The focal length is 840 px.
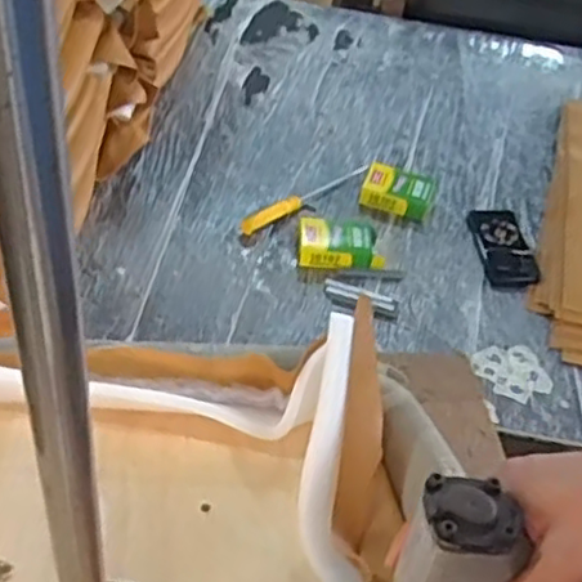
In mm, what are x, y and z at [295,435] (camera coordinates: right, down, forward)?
(3, 111, 634)

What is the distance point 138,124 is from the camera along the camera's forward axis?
144.0 cm

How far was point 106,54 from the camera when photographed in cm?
120.3

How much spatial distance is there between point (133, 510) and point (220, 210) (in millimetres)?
835

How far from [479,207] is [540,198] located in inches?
4.15

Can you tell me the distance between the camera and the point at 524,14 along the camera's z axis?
191.6 cm

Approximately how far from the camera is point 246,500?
59.9 cm

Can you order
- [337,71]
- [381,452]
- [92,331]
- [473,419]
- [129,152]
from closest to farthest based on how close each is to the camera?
[381,452]
[473,419]
[92,331]
[129,152]
[337,71]

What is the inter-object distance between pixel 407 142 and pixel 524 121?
0.841ft

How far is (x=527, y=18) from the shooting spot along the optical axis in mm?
1925

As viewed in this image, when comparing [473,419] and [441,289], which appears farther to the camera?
[441,289]

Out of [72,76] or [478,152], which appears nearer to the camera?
[72,76]

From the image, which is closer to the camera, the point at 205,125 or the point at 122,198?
the point at 122,198

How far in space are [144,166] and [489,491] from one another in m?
1.07

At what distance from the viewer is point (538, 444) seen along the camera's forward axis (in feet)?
3.56

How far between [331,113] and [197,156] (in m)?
0.29

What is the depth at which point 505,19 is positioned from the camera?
6.337 feet

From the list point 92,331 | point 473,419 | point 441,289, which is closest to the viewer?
point 473,419

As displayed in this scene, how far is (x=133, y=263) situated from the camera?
1.23 metres

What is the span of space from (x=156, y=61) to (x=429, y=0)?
0.75m

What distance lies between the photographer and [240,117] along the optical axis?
1.53 m

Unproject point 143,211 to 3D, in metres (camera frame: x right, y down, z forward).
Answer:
(-0.233, -0.124, 1.312)

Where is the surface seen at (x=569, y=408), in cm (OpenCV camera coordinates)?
(37.5, 15.9, 113.2)
